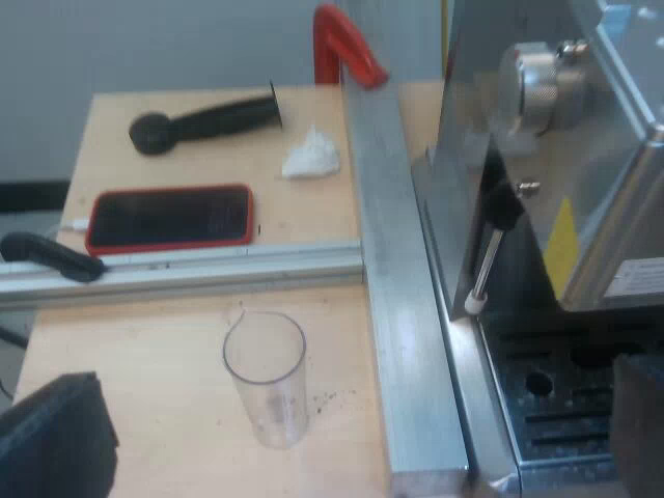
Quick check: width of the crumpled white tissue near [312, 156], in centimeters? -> 5.0 cm
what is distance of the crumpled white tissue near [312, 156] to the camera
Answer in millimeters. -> 619 mm
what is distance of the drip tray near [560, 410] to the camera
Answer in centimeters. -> 42.5 cm
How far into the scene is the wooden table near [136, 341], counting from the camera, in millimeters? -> 525 mm
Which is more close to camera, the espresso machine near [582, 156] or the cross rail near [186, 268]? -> The espresso machine
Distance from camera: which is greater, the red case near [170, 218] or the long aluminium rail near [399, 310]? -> The red case
